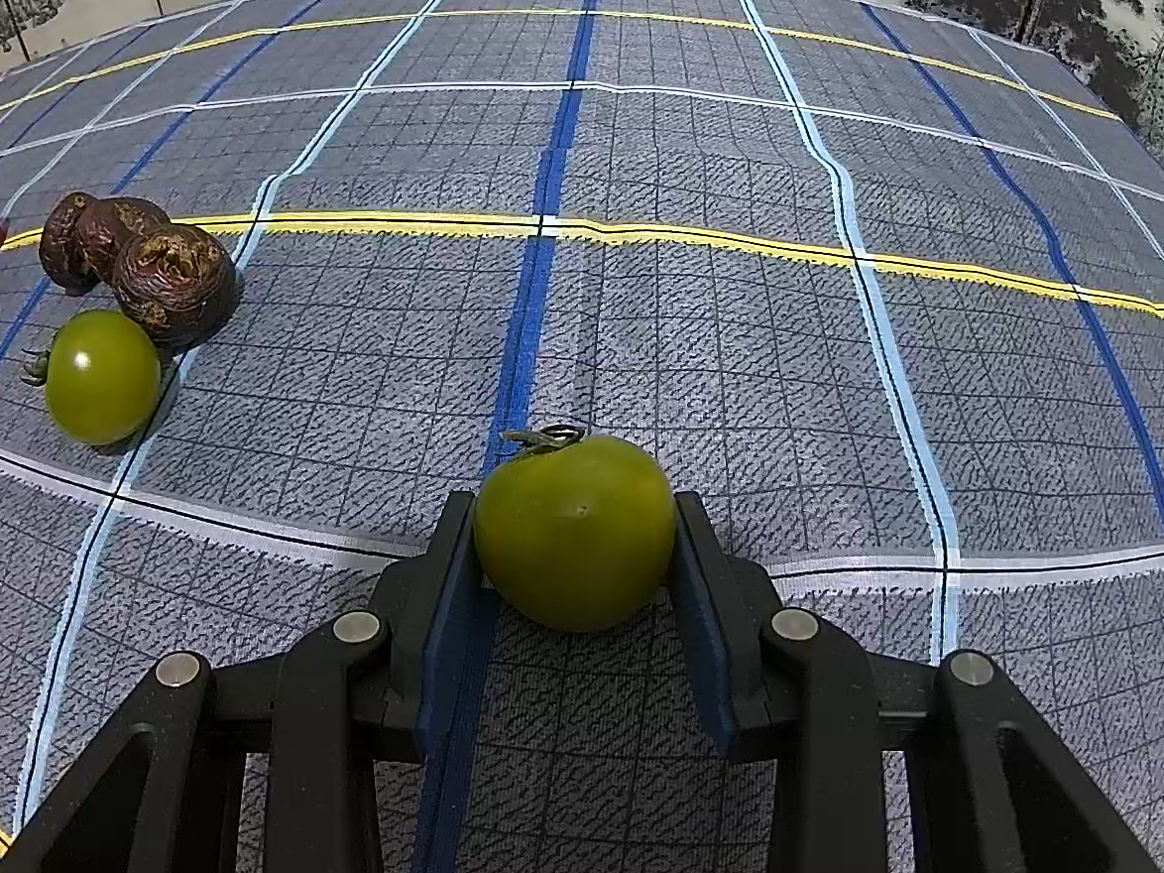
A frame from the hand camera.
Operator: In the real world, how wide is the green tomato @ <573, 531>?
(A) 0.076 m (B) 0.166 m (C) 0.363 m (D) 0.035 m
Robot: (D) 0.035 m
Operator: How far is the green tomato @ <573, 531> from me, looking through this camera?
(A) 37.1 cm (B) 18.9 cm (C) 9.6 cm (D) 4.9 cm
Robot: (C) 9.6 cm
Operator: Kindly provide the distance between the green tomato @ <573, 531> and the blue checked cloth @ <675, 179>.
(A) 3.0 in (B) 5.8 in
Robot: (B) 5.8 in
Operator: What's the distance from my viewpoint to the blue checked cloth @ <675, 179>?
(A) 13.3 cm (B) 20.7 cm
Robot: (B) 20.7 cm
